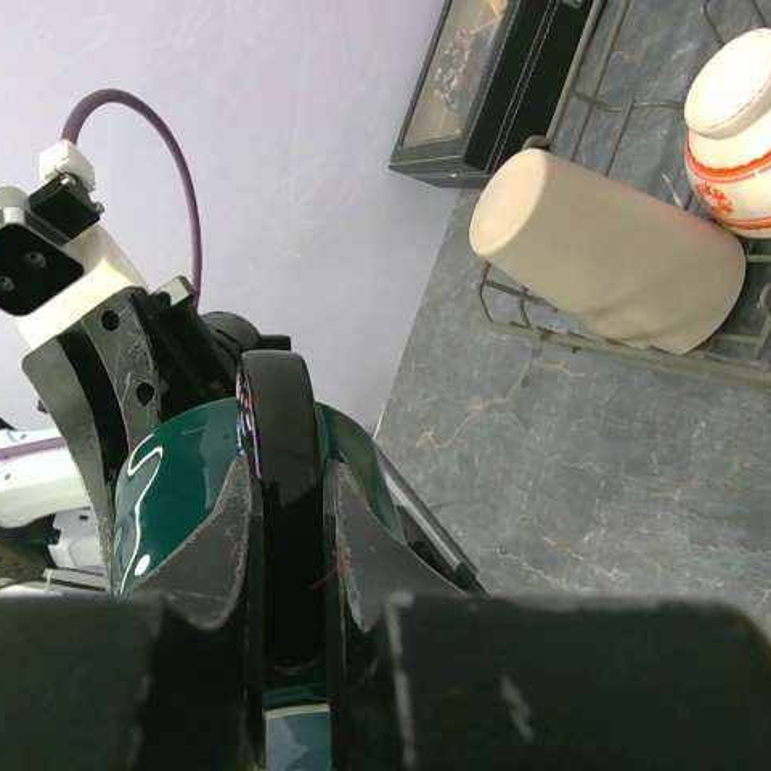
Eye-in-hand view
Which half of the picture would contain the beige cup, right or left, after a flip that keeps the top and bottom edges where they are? Left
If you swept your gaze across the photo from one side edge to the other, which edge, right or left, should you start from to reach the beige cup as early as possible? Right
